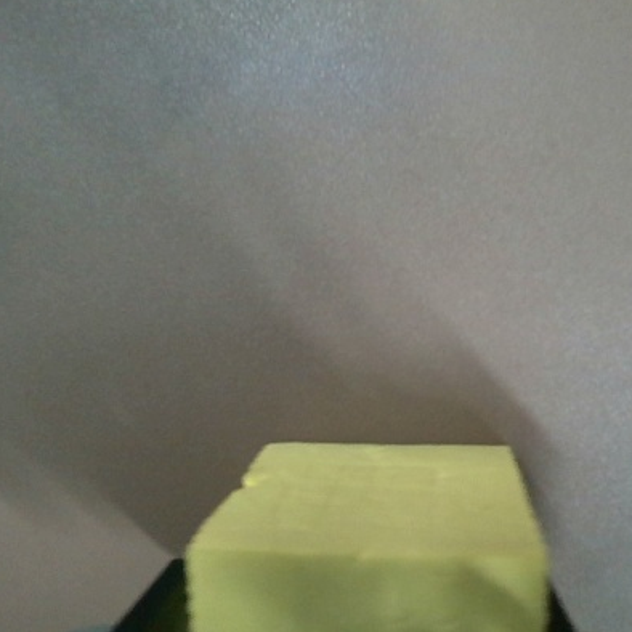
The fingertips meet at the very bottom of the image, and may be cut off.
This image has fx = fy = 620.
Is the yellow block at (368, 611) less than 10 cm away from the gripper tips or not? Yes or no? yes
